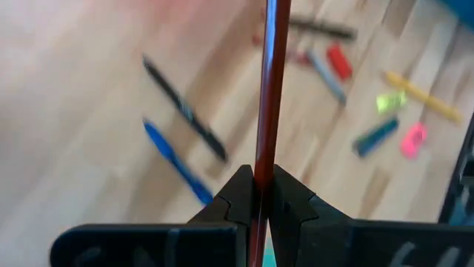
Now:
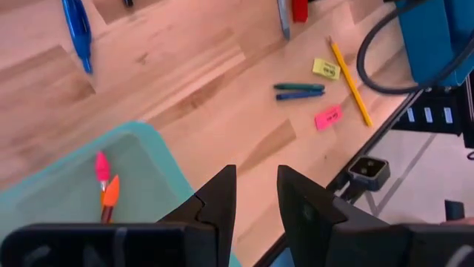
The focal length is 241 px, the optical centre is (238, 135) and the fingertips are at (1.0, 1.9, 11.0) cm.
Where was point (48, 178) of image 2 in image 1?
out of view
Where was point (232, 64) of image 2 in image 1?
[312, 151]
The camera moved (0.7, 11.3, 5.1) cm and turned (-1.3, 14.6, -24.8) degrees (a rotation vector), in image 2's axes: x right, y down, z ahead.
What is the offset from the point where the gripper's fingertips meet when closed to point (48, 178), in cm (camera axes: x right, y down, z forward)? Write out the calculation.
Same point in image 1: out of view, so can't triangulate
Estimated depth ≈ 19.2 cm
Right of the camera ≈ -15.4 cm
Down from the camera ≈ 3.4 cm
From the fingertips = (right, down, depth) − fingertips = (-15.4, 3.4, 19.2) − (1.0, 1.9, 11.0) = (-16.4, 1.5, 8.2) cm
Between the fingers? no
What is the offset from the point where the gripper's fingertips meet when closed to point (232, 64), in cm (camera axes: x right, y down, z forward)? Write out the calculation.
Same point in image 1: (312, 151)
Lens distortion: small
Corrected for the turn = (312, 151) rotated by (1.3, -14.6, 24.8) degrees = (238, 161)
Shift in y = 161 − 64 = 97 px
Pixels from centre = 161 − 135 = 26 px
Depth = (focal length × move down − pixels from centre × move ahead) / shift = (241 × 11.3 − 26 × 5.1) / 97 = (2723.3 − 132.6) / 97 = 2590.7 / 97 = 26.7 cm
Right of the camera = (x − centre x) × depth / focal length = (232 − 238) × 26.7 / 241 = -0.7 cm
Down from the camera = (y − centre y) × depth / focal length = (64 − 135) × 26.7 / 241 = -7.9 cm
From the fingertips = (right, down, depth) − fingertips = (-0.7, -7.9, 26.7) − (1.0, 1.9, 11.0) = (-1.7, -9.8, 15.7) cm
Between the fingers? no
